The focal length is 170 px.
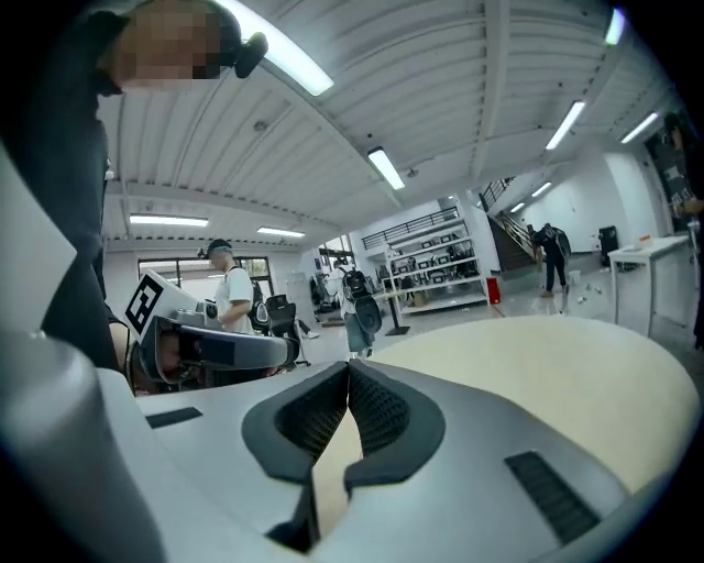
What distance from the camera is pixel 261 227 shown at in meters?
3.036

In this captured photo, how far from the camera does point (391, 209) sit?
4349 mm

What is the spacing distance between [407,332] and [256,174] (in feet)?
11.657

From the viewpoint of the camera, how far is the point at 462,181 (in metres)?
3.224

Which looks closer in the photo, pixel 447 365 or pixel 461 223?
pixel 447 365

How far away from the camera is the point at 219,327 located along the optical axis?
0.598ft

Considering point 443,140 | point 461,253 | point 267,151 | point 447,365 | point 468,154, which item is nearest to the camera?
point 447,365

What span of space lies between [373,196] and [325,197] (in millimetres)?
1136

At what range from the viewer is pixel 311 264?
546.3cm

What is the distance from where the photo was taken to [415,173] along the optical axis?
94.41 inches

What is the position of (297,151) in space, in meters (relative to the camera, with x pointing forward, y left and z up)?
(1.849, 0.670, 1.670)

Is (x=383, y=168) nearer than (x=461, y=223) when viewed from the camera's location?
Yes

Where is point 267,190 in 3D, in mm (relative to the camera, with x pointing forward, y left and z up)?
(2501, 1372, 1475)

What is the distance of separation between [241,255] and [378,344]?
4288mm

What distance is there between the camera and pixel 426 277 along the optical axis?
3771 millimetres

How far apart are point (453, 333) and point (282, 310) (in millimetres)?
2088

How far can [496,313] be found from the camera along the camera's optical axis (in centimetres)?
228.1

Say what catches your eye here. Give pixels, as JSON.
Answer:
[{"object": "table", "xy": [550, 341]}]
